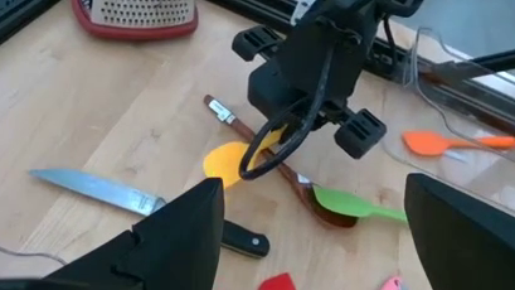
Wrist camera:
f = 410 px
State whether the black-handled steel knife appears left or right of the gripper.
left
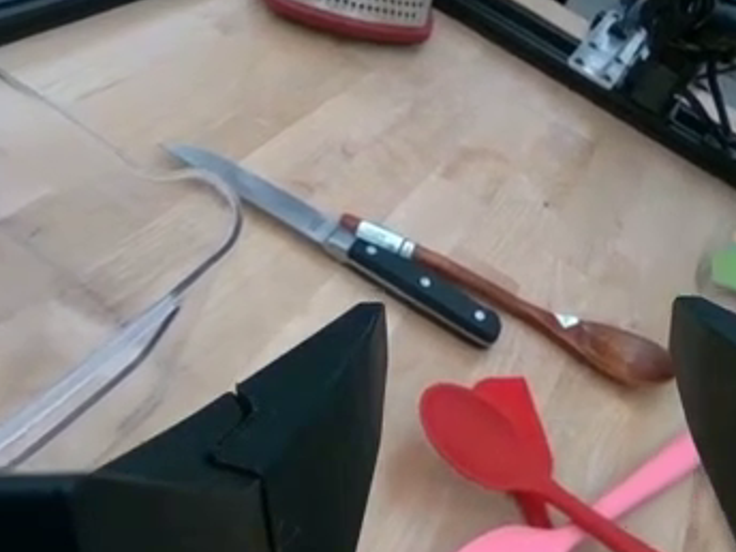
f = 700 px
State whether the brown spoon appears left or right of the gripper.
right
